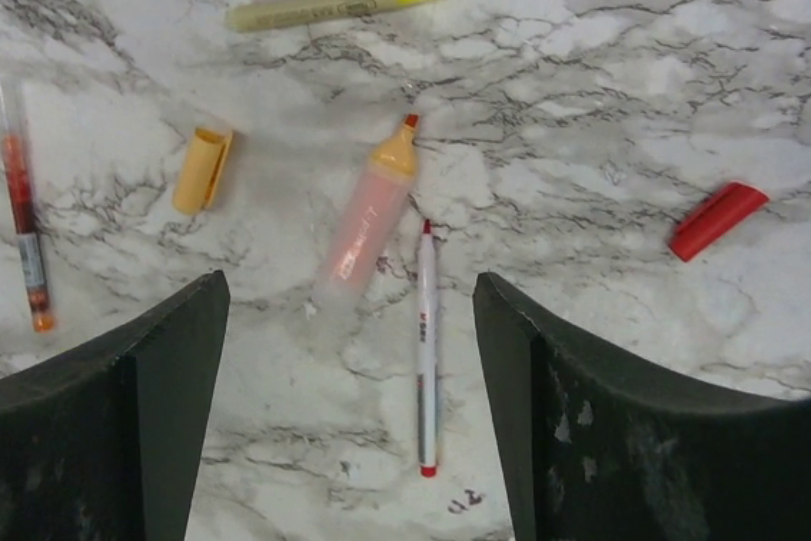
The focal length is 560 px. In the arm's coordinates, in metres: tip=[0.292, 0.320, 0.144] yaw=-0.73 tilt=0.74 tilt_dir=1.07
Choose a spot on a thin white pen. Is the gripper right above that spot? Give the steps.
Thin white pen: at (428, 388)
Spot straight below the gripper: (414, 214)
Offset right in the picture ≈ 0.006 m
Offset up in the picture ≈ -0.088 m
Picture right, in the arm's axes = (cos(yaw), sin(yaw)) = (cos(-0.73), sin(-0.73)) = (0.745, -0.667)
Picture up, in the arm's axes = (-sin(yaw), cos(yaw)) = (0.667, 0.745)
Move = offset right * picture right + offset up * picture up = 0.006 * (0.745, -0.667) + (-0.088) * (0.667, 0.745) = (-0.054, -0.070) m
Goal = tip + move = (0.292, 0.320) + (-0.054, -0.070) = (0.238, 0.250) m
Distance to move = sqrt((-0.054)^2 + (-0.070)^2) = 0.088 m
Lined up (within 0.02 m)? 0.088 >= 0.02, so no
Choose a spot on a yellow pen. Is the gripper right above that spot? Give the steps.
Yellow pen: at (361, 2)
Spot straight below the gripper: (414, 214)
Offset right in the picture ≈ -0.021 m
Offset up in the picture ≈ 0.097 m
Picture right, in the arm's axes = (cos(yaw), sin(yaw)) = (cos(-0.73), sin(-0.73)) = (0.745, -0.667)
Picture up, in the arm's axes = (-sin(yaw), cos(yaw)) = (0.667, 0.745)
Move = offset right * picture right + offset up * picture up = -0.021 * (0.745, -0.667) + 0.097 * (0.667, 0.745) = (0.049, 0.086) m
Goal = tip + move = (0.292, 0.320) + (0.049, 0.086) = (0.341, 0.406) m
Distance to move = sqrt(0.049^2 + 0.086^2) = 0.099 m
Lined up (within 0.02 m)? 0.099 >= 0.02, so no
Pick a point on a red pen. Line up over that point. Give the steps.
Red pen: at (5, 92)
Spot straight below the gripper: (414, 214)
Offset right in the picture ≈ -0.222 m
Offset up in the picture ≈ 0.065 m
Picture right, in the arm's axes = (cos(yaw), sin(yaw)) = (cos(-0.73), sin(-0.73)) = (0.745, -0.667)
Picture up, in the arm's axes = (-sin(yaw), cos(yaw)) = (0.667, 0.745)
Move = offset right * picture right + offset up * picture up = -0.222 * (0.745, -0.667) + 0.065 * (0.667, 0.745) = (-0.122, 0.196) m
Goal = tip + move = (0.292, 0.320) + (-0.122, 0.196) = (0.170, 0.516) m
Distance to move = sqrt((-0.122)^2 + 0.196^2) = 0.231 m
Lined up to begin with (within 0.02 m)? 0.231 >= 0.02, so no
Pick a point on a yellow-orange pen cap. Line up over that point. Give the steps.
Yellow-orange pen cap: at (209, 149)
Spot straight below the gripper: (414, 214)
Offset right in the picture ≈ -0.094 m
Offset up in the picture ≈ 0.033 m
Picture right, in the arm's axes = (cos(yaw), sin(yaw)) = (cos(-0.73), sin(-0.73)) = (0.745, -0.667)
Picture up, in the arm's axes = (-sin(yaw), cos(yaw)) = (0.667, 0.745)
Move = offset right * picture right + offset up * picture up = -0.094 * (0.745, -0.667) + 0.033 * (0.667, 0.745) = (-0.048, 0.087) m
Goal = tip + move = (0.292, 0.320) + (-0.048, 0.087) = (0.244, 0.407) m
Distance to move = sqrt((-0.048)^2 + 0.087^2) = 0.099 m
Lined up to begin with (within 0.02 m)? 0.099 >= 0.02, so no
